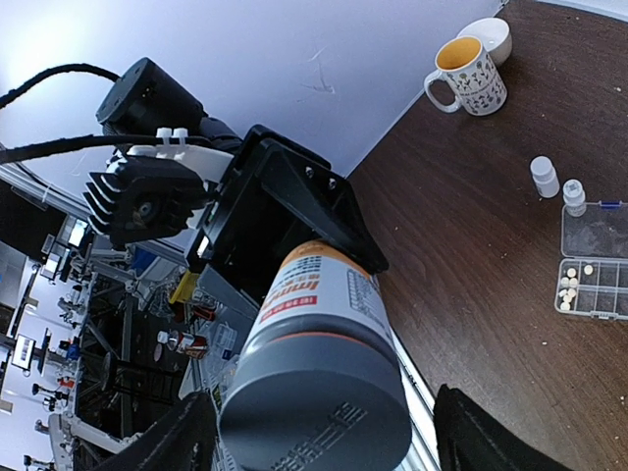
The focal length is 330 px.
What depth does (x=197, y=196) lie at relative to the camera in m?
0.155

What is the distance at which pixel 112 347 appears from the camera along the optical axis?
10.827 feet

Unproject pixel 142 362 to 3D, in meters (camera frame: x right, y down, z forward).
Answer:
(-2.074, 1.527, 3.350)

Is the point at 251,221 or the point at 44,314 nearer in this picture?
the point at 251,221

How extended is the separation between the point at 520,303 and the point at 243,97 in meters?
0.580

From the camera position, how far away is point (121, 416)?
2679 millimetres

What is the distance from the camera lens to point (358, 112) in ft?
2.254

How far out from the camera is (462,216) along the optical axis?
18.70 inches

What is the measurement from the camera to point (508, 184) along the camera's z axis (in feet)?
1.430

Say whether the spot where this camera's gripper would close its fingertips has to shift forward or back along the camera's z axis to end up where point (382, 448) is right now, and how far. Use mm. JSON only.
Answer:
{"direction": "back", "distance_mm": 18}

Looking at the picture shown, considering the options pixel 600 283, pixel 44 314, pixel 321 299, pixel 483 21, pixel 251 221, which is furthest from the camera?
pixel 44 314

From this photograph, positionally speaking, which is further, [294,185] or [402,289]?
[402,289]

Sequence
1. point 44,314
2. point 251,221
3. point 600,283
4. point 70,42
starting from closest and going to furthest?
1. point 251,221
2. point 600,283
3. point 70,42
4. point 44,314

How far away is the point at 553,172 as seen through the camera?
34.7 centimetres

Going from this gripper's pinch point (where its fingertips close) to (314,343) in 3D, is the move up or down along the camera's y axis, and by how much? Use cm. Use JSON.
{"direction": "up", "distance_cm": 2.8}

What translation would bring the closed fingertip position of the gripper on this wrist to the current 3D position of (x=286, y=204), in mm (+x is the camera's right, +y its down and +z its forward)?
(-18, -68, 71)

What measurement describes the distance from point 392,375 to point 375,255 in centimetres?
7.9

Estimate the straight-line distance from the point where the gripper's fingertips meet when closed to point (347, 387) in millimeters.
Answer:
31

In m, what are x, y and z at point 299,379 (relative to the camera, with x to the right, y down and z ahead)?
(-0.004, 0.033, 0.069)

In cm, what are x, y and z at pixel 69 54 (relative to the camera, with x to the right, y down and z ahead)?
(-45.1, -32.3, 42.3)

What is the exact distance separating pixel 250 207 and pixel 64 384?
371.1 centimetres

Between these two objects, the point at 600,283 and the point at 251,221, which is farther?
the point at 600,283

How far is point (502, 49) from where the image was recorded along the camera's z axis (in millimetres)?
471

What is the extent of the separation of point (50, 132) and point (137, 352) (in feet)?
12.959

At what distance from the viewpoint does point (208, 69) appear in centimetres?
54.1

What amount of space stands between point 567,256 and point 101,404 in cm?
384.5

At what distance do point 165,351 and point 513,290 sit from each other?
11.082 ft
